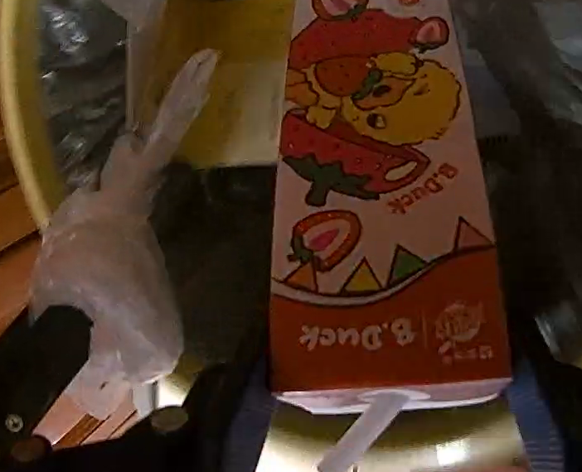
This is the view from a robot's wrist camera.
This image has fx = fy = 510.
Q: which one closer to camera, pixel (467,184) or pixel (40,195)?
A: pixel (467,184)
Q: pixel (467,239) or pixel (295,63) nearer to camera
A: pixel (467,239)
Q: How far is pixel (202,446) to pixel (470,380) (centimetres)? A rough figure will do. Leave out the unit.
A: 5
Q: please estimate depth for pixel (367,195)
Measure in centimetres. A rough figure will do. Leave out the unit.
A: 11
